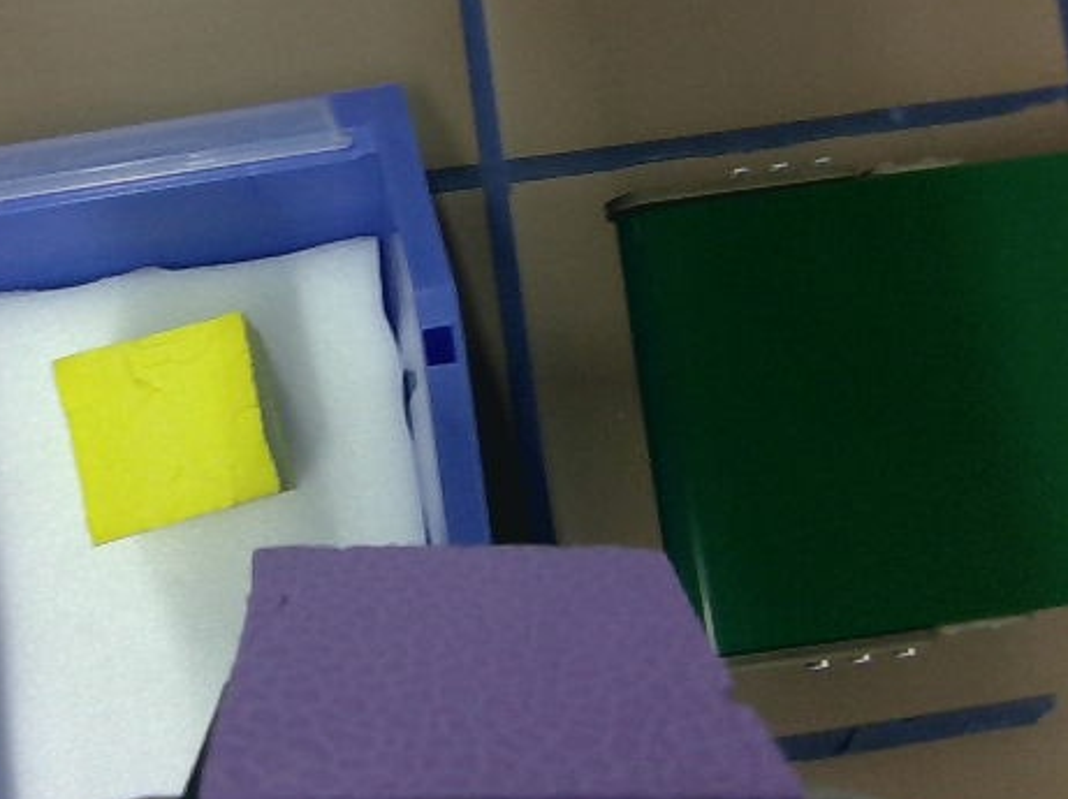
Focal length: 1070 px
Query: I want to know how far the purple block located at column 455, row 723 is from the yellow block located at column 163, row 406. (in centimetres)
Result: 21.5 centimetres
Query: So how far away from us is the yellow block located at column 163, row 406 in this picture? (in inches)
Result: 12.9 inches
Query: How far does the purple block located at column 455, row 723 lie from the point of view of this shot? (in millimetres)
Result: 128 millimetres
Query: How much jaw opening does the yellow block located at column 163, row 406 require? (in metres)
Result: 0.059 metres
